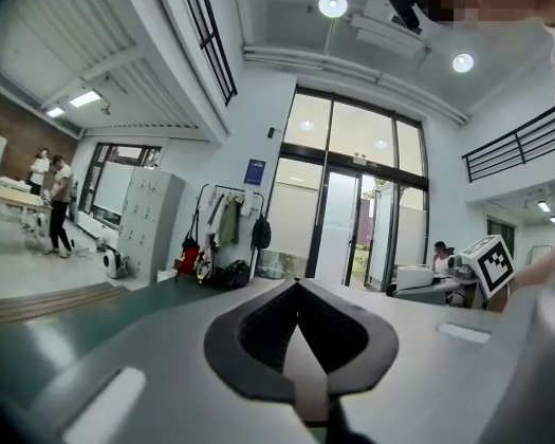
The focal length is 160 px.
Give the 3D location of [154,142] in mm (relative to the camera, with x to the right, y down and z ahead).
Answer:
(-2677, -1604, 2786)

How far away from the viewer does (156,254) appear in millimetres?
2357

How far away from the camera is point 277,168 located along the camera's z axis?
2.932 m

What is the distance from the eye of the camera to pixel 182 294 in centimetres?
175.4

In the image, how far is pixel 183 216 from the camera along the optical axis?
2.676m

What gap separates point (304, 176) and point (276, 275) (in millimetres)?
1924

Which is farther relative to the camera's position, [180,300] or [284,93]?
[284,93]

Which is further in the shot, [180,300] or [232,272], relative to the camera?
[232,272]

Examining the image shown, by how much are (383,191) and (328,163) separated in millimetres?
1528

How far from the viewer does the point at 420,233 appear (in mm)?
2697

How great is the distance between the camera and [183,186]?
2.669m

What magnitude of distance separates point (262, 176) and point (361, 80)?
128.93 inches

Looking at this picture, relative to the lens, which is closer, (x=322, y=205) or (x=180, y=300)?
(x=180, y=300)

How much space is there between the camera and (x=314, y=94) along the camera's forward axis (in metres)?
2.996

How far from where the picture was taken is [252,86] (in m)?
2.740

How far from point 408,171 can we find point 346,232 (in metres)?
2.135

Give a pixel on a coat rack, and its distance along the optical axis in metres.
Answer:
(227, 235), 2.173 metres

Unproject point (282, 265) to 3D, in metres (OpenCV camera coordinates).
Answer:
(0.087, 0.795, 2.881)
